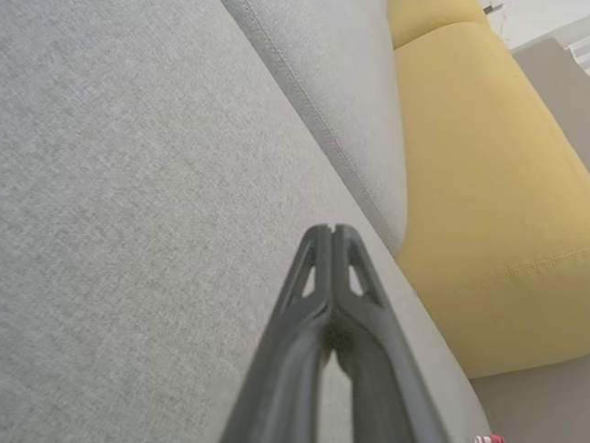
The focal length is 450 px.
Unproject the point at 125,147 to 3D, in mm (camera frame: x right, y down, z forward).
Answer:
(-74, -33, 200)

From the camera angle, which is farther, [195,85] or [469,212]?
[469,212]

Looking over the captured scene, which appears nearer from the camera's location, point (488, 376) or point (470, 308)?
point (470, 308)

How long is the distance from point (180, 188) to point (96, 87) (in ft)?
0.188

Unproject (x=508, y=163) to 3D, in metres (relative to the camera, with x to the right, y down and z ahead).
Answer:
(0.418, -0.113, 0.836)

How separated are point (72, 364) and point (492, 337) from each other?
770mm

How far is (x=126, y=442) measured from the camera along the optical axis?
16.1 cm

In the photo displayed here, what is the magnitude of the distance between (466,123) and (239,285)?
0.914 meters

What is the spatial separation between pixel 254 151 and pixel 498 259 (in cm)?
55.7

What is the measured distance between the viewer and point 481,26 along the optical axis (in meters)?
1.405

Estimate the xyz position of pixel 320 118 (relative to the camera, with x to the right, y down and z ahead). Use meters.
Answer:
(0.034, -0.139, 0.592)

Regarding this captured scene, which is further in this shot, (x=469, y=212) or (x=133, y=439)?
(x=469, y=212)

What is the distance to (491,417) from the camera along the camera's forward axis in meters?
0.849

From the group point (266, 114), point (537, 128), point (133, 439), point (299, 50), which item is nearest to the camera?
point (133, 439)

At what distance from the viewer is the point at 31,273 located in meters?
0.151

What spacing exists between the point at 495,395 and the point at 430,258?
33.5 cm

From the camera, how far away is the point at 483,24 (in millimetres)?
1500

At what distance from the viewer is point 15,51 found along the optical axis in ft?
0.555

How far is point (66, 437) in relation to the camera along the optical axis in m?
0.145

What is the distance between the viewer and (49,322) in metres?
0.150

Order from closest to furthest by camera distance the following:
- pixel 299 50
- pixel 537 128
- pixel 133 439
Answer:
pixel 133 439, pixel 299 50, pixel 537 128

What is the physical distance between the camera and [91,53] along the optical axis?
0.201 metres

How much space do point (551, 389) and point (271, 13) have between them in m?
0.823
